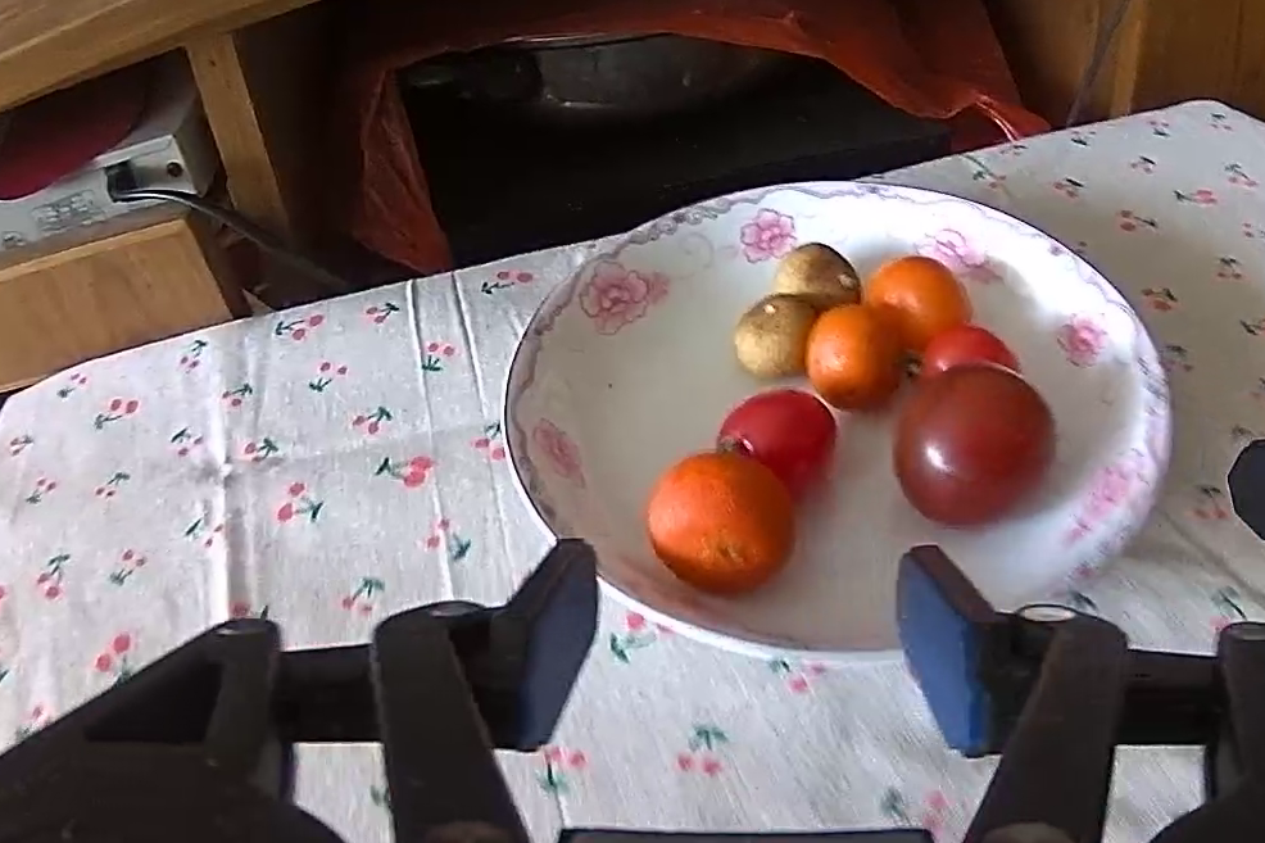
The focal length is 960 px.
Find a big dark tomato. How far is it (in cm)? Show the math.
Pixel: (973, 443)
Edge pixels: (974, 362), (974, 527)
Size in pixels = 527 - 362 = 165 px
Actual size: about 4.2 cm
Distance = focal length * actual size / size in pixels = 960 * 4.2 / 165 = 24.4 cm
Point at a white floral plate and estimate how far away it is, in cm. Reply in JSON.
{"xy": [598, 350], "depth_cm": 29.2}
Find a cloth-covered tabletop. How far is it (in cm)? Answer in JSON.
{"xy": [226, 479], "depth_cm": 27.5}
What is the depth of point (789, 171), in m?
0.460
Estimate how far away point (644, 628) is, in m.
0.237
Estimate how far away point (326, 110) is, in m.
0.399
